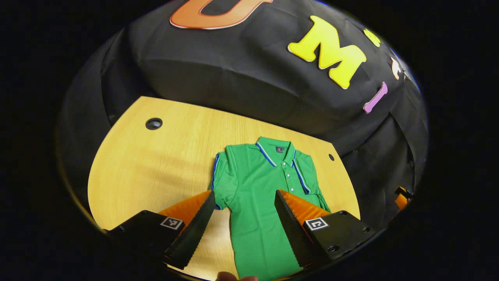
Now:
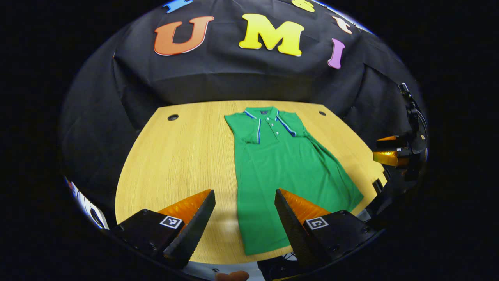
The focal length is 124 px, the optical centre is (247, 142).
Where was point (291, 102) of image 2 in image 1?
[305, 134]
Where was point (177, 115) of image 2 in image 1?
[160, 119]
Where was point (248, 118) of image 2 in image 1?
[260, 157]
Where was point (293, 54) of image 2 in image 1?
[341, 84]
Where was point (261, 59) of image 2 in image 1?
[304, 76]
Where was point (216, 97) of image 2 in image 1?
[222, 105]
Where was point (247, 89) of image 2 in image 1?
[268, 108]
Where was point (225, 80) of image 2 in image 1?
[245, 88]
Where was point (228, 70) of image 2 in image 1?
[256, 75]
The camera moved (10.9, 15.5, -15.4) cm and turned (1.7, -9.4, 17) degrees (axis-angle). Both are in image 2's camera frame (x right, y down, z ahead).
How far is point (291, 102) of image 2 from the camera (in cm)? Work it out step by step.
In image 1: (305, 134)
Lens distortion: too large to triangulate
Depth ≈ 72.2 cm
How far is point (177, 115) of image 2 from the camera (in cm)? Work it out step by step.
In image 1: (160, 119)
Lens distortion: too large to triangulate
Depth ≈ 49.4 cm
